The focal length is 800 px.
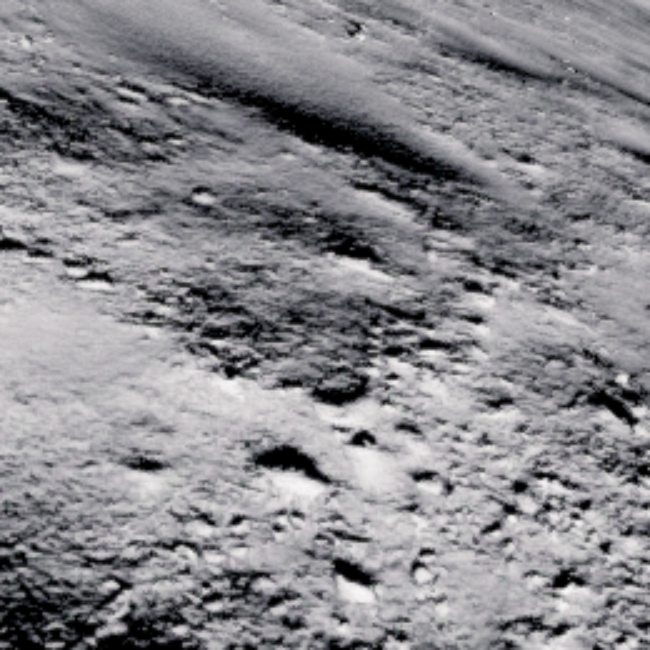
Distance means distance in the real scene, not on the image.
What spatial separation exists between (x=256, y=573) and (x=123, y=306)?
1.82 feet

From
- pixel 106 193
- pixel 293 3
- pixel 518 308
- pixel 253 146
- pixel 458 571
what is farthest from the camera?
pixel 293 3

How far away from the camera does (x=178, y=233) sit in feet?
5.38

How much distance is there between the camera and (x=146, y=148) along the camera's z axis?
1872 mm

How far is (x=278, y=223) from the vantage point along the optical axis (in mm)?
1807

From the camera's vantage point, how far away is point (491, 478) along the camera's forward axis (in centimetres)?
137

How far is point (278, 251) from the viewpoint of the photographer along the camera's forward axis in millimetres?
1715

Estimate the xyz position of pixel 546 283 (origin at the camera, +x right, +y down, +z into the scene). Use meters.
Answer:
(0.59, -0.11, 2.11)

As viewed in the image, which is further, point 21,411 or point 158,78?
point 158,78

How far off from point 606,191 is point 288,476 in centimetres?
239

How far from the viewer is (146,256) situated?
154cm

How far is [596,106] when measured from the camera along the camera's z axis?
4.70 meters

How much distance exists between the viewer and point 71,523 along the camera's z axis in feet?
3.42

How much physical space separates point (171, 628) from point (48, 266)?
0.71m

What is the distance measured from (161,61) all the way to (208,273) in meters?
1.08

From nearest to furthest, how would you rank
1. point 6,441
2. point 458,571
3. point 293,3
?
point 6,441 < point 458,571 < point 293,3

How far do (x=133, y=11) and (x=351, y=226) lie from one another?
1.30 m

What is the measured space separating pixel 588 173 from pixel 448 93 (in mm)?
705

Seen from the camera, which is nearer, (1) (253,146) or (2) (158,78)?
(1) (253,146)

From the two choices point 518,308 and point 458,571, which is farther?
point 518,308

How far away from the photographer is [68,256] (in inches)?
57.6

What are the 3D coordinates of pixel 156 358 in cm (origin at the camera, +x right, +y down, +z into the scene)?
(-28, 5, 133)

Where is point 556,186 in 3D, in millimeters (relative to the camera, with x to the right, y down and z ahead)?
(863, -523, 2928)
